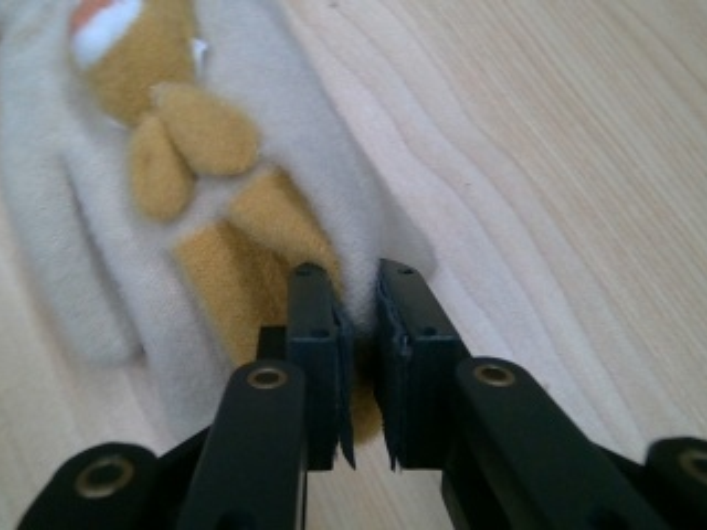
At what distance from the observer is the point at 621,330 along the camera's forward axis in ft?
0.578

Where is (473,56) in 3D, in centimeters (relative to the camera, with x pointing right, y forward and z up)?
(4.7, 19.3, 8.2)

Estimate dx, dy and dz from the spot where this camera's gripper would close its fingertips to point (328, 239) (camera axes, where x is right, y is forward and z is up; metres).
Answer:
(-0.004, 0.003, 0.015)

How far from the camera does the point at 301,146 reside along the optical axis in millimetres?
120

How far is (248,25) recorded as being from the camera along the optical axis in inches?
4.86

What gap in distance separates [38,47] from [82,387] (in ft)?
0.329

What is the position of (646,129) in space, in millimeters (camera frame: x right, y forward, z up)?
(113, 197, 53)

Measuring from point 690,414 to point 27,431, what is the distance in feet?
0.713

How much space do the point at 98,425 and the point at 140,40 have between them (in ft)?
0.368

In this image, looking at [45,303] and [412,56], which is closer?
[45,303]

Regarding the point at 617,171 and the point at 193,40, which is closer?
the point at 193,40

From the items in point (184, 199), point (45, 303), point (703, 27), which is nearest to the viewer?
point (184, 199)

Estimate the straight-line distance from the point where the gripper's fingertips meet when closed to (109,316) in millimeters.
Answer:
59

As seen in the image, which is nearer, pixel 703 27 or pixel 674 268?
pixel 674 268

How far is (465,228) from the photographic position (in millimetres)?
176

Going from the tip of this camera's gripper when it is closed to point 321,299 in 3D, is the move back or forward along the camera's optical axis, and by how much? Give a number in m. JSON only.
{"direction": "back", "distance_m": 0.024}

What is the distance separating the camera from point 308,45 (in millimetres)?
184

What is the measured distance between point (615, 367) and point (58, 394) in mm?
185

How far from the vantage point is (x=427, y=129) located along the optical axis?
18.3 centimetres

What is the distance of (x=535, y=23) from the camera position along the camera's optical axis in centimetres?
20.1

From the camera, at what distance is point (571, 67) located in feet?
0.651

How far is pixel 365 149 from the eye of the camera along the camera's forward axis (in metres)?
0.177

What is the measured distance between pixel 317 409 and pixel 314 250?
47 mm

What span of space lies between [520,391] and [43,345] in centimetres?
14.5

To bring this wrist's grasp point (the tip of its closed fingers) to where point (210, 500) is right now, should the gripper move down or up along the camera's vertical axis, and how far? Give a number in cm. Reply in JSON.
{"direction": "down", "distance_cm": 1.6}

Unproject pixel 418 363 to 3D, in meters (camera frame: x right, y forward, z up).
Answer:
(0.010, 0.076, -0.015)

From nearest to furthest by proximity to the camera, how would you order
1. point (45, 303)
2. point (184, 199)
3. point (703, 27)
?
point (184, 199) < point (45, 303) < point (703, 27)
